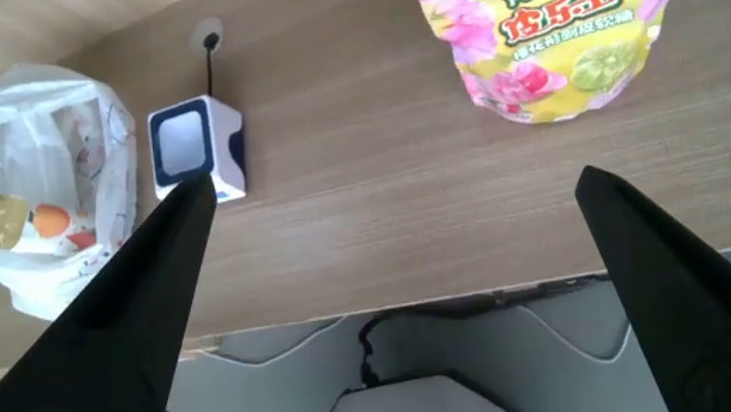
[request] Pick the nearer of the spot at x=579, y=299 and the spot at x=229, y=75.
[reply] The spot at x=229, y=75
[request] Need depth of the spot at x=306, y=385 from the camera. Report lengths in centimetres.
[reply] 121 centimeters
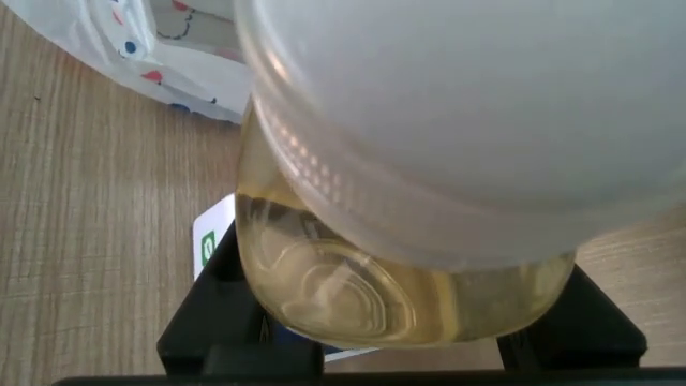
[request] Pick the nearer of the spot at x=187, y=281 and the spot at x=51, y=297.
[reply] The spot at x=51, y=297
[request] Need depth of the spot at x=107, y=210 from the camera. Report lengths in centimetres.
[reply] 18 centimeters
